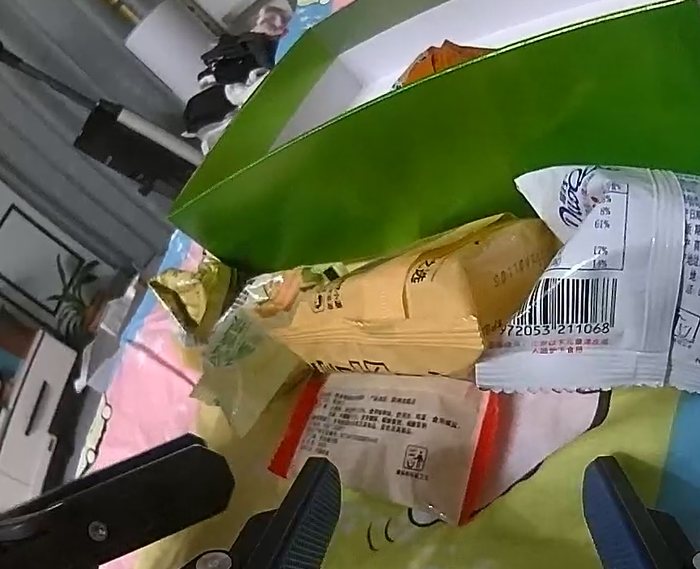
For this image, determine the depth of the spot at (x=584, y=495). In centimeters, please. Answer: 10.1 cm
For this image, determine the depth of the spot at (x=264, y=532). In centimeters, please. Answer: 8.8 cm
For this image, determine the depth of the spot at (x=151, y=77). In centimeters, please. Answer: 133.1 cm
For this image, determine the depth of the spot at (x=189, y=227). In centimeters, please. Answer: 27.3 cm
